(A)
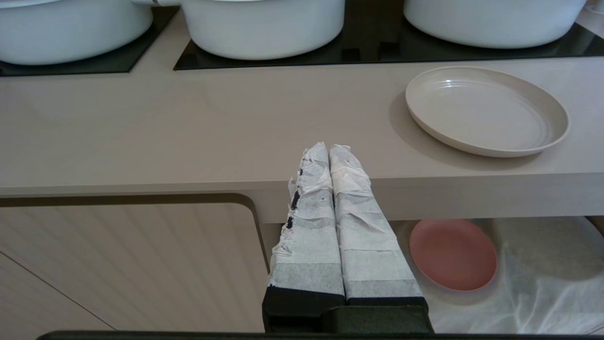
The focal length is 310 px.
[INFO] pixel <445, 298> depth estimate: 65.7 cm.
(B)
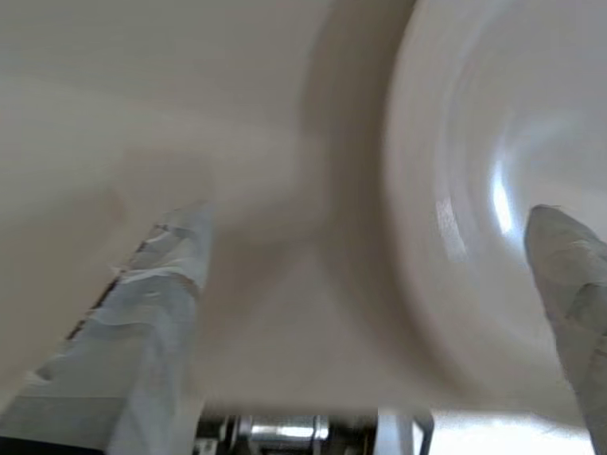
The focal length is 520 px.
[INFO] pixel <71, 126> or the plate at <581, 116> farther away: The plate at <581, 116>.
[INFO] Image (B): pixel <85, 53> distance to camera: 14.5 cm.
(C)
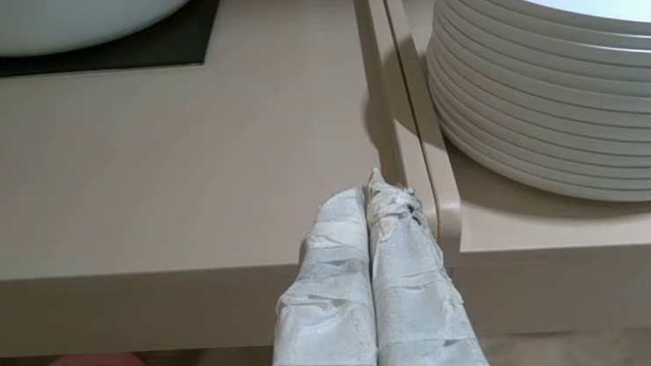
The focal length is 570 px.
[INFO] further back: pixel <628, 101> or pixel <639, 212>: Pixel <639, 212>.
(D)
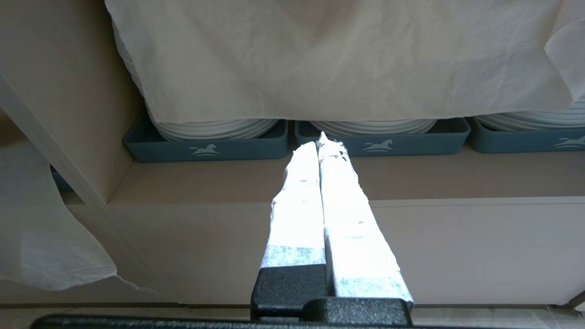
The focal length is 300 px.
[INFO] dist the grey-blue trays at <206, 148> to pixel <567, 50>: 46.3 cm.
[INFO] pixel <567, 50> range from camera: 31.4 cm.
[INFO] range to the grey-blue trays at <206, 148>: 44.1 cm.
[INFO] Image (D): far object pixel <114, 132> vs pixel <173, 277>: Pixel <173, 277>.
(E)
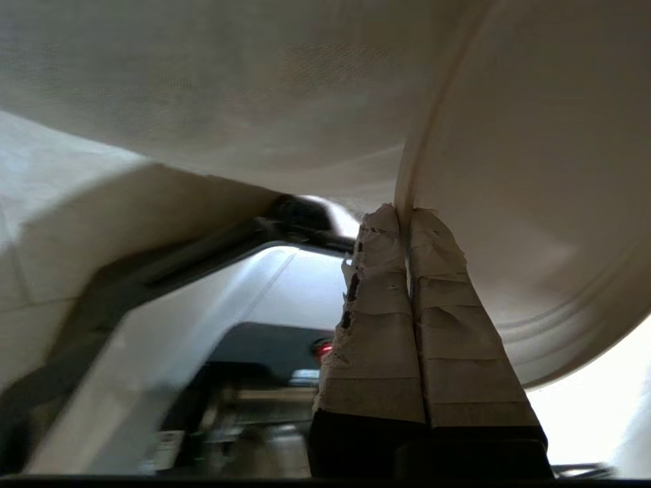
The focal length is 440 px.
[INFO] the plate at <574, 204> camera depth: 19.2 cm.
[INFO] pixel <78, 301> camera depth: 61.3 cm.
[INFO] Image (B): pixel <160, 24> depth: 14.9 cm.
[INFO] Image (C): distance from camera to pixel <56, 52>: 56.5 cm.
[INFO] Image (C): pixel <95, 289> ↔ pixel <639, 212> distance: 35.4 cm.
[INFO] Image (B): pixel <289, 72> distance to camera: 15.9 cm.
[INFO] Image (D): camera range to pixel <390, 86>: 36.1 cm.
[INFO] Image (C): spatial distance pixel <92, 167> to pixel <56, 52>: 20.1 cm.
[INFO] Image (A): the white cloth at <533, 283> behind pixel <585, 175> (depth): 34.0 cm.
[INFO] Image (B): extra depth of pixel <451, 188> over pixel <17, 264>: 3.1 cm.
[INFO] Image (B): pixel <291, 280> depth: 16.6 cm.
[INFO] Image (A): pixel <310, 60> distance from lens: 53.3 cm.
